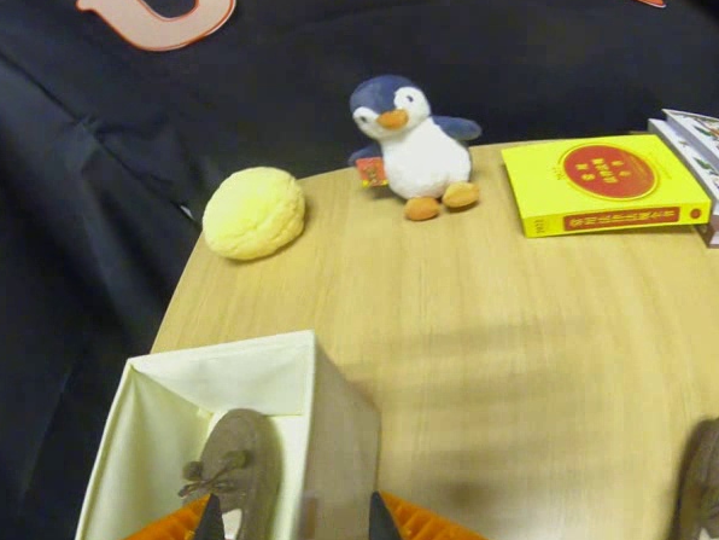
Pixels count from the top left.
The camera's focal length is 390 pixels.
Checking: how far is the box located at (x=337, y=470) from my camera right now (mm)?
238 millimeters
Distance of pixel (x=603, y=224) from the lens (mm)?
421 millimeters
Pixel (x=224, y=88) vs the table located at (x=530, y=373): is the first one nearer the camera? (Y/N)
N
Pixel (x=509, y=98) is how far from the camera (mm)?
614 millimeters
